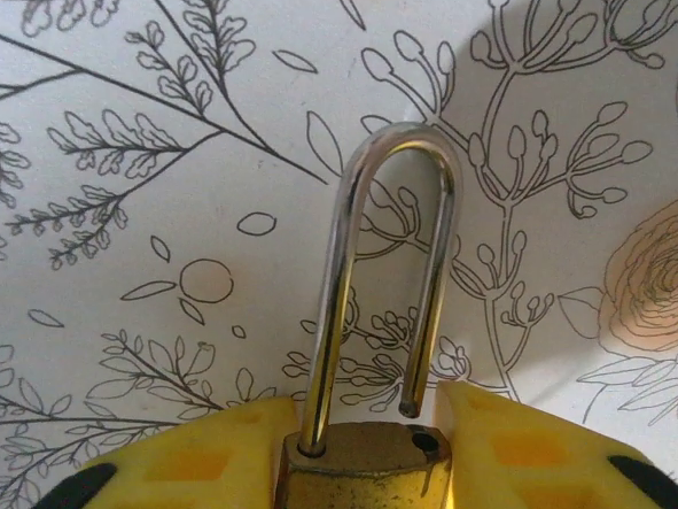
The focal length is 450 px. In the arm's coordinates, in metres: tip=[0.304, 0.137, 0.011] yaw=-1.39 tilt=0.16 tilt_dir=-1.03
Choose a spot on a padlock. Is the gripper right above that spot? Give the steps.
Padlock: pixel (363, 476)
Going straight down, the gripper lands at: (357, 410)
Offset right in the picture ≈ -0.002 m
Offset up in the picture ≈ 0.004 m
Picture right, in the arm's axes = (cos(yaw), sin(yaw)) = (cos(-1.39), sin(-1.39)) = (0.180, -0.984)
Picture up, in the arm's axes = (-sin(yaw), cos(yaw)) = (0.984, 0.180)
Move = offset right · picture right + offset up · picture up = -0.002 · (0.180, -0.984) + 0.004 · (0.984, 0.180) = (0.004, 0.003) m
New position = tip + move = (0.304, 0.137) + (0.004, 0.003) = (0.308, 0.140) m
Distance to move = √(0.004² + 0.003²) = 0.005 m
Lined up (within 0.02 m)? 0.005 < 0.02, so yes
